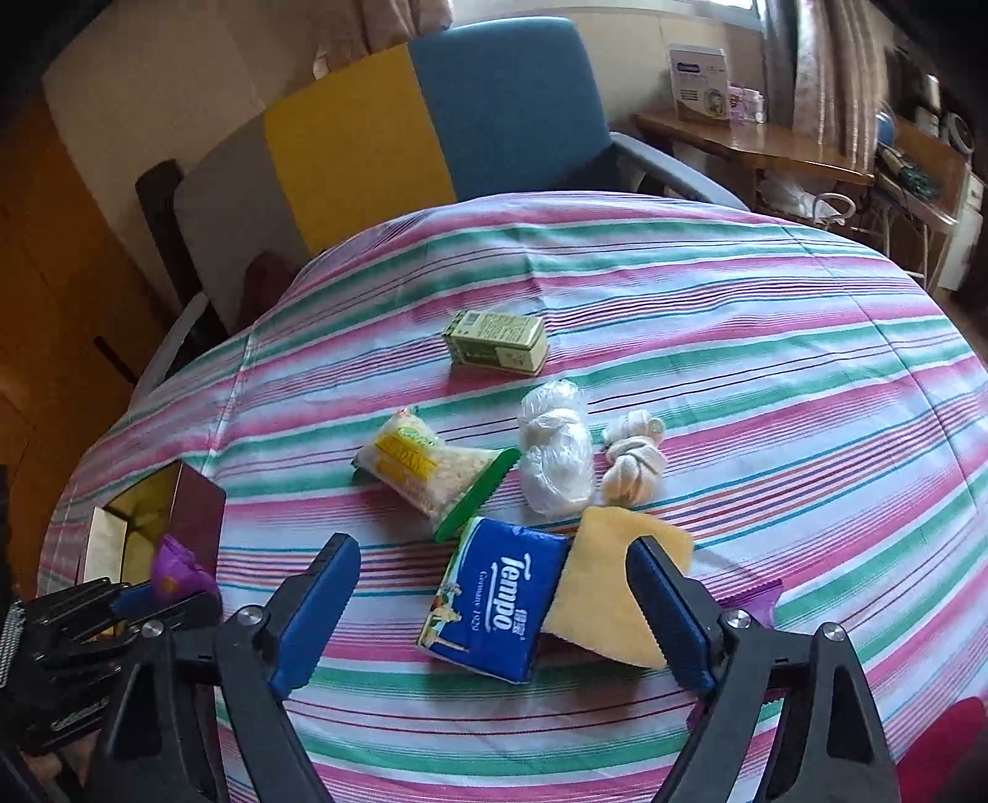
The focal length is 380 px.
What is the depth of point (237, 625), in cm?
6.4
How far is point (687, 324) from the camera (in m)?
0.264
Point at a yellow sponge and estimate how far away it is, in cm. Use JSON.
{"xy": [610, 587], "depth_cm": 14.5}
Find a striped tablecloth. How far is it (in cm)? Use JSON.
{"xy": [773, 382], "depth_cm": 21.6}
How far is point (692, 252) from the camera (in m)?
0.314
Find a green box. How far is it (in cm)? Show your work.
Position in the image: (498, 344)
Opposite edges: (443, 334), (548, 348)
Size in the image = sqrt((548 - 443)**2 + (348 - 334)**2) = 106 px
Physical size ~ 7.7 cm
Depth = focal length * physical size / size in the image = 380 * 7.7 / 106 = 27.6 cm
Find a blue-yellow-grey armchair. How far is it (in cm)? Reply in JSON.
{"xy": [431, 130], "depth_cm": 61.3}
